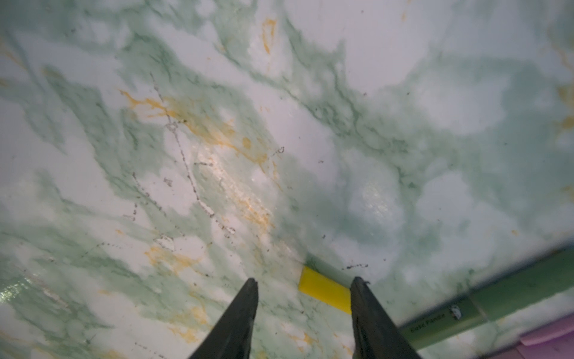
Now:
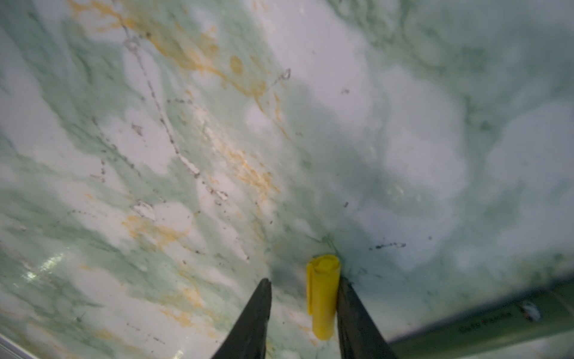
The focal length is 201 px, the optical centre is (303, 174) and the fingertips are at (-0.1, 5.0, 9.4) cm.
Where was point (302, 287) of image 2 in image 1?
[292, 301]
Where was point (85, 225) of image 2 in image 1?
[111, 255]
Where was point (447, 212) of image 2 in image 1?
[394, 241]
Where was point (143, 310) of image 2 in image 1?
[153, 328]
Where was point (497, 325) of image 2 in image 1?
[435, 323]
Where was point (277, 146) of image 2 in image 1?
[273, 196]
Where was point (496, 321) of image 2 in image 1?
[434, 321]
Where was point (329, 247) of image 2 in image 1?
[312, 269]
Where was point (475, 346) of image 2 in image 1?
[422, 341]
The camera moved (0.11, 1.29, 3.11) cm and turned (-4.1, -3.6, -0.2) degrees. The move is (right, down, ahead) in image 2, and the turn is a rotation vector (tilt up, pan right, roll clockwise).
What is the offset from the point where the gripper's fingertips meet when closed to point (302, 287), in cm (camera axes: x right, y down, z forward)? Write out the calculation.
In image 1: (292, 301)
Lens distortion: small
Corrected for the turn = (292, 301) rotated by (4.1, 3.6, 0.2) degrees = (304, 282)
Shift in y = 282 - 287 = -5 px, too small to triangulate
Depth ~ 9.9 cm
Right of the camera ~ 0.0 cm
Down from the camera ~ 5.2 cm
Offset = (right, down, depth) - fingertips = (0.0, 5.2, 9.9) - (-0.1, 5.0, 9.4) = (0.1, 0.2, 0.5) cm
Between the fingers? yes
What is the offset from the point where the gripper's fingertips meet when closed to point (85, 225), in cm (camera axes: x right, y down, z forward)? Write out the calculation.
In image 1: (111, 255)
Lens distortion: small
Corrected for the turn = (111, 255) rotated by (4.1, 3.6, 0.2) degrees = (138, 234)
Shift in x = 138 - 85 = 53 px
Pixels from centre = 138 - 303 = -165 px
Depth = (focal length * move right - pixels from centre * move ahead) / shift = (201 * 0.11 - (-165) * 3.11) / 53 = (22.11 - (-513.15)) / 53 = 535.26 / 53 = 10.1 cm
Right of the camera ~ -11.1 cm
Down from the camera ~ 2.4 cm
Offset = (right, down, depth) - fingertips = (-11.1, 2.4, 10.1) - (-0.1, 5.0, 9.4) = (-11.0, -2.6, 0.7) cm
Between the fingers? no
